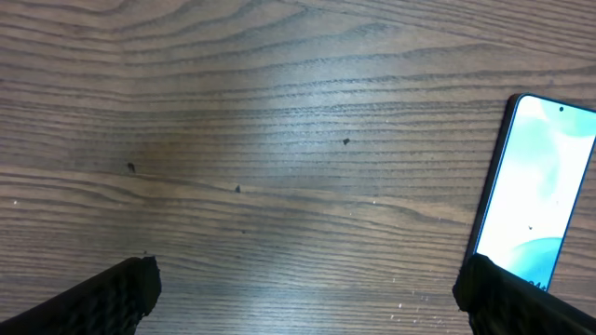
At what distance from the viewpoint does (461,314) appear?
0.245 m

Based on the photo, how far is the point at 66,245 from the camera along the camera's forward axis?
0.192 m

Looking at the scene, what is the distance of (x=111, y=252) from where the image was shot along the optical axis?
19.7 centimetres

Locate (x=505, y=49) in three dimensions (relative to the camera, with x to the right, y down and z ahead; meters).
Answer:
(0.150, -0.086, 0.218)

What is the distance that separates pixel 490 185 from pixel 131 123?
25.5cm

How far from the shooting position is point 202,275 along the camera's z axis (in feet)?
0.683

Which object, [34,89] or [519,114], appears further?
[519,114]

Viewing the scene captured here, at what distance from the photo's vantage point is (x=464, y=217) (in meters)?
0.232

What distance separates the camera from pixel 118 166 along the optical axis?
0.190m

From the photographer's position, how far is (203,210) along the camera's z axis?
0.202m

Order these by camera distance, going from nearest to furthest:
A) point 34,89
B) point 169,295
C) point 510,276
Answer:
point 510,276
point 34,89
point 169,295

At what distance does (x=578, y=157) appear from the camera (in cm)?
22.9

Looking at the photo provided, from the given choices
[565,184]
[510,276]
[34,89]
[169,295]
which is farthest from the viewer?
[565,184]

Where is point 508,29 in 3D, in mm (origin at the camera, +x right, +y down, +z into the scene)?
(151, -100, 216)

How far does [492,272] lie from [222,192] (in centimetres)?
16.0

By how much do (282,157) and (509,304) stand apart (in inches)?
5.96

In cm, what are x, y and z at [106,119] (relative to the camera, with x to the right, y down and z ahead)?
(-11.9, -3.0, 18.5)

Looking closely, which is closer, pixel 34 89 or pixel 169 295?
pixel 34 89

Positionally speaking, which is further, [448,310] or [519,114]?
[448,310]

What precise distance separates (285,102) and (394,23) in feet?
0.300

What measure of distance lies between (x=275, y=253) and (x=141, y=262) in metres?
0.135

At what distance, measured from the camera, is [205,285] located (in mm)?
209

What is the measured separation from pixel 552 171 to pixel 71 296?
29.3 cm
